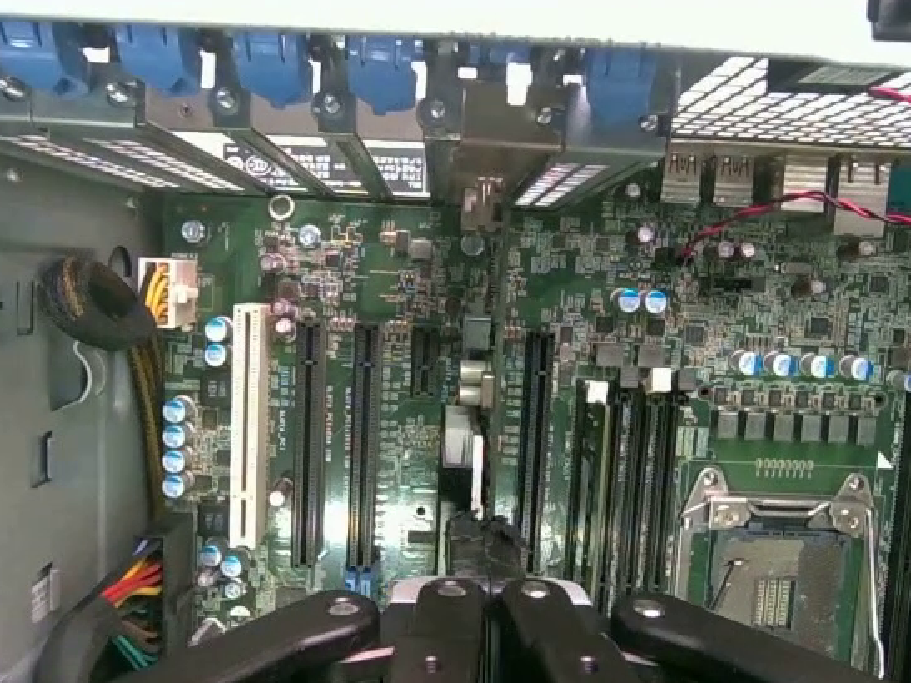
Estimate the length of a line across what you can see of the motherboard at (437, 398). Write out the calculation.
Physical span ≈ 27.4 cm
Edges: (166, 380), (902, 430)
Span in the image = √((902 − 166)² + (430 − 380)²) = 738 px
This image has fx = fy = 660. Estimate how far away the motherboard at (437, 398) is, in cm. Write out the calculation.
Depth = focal length × physical span ÷ span in the image = 660 × 27.4 ÷ 738 = 24.5 cm
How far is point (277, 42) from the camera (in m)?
0.109
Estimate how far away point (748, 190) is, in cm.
22.1
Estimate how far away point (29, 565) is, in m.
0.177
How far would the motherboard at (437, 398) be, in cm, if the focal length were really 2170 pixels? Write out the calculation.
Depth = focal length × physical span ÷ span in the image = 2170 × 27.4 ÷ 738 = 80.6 cm
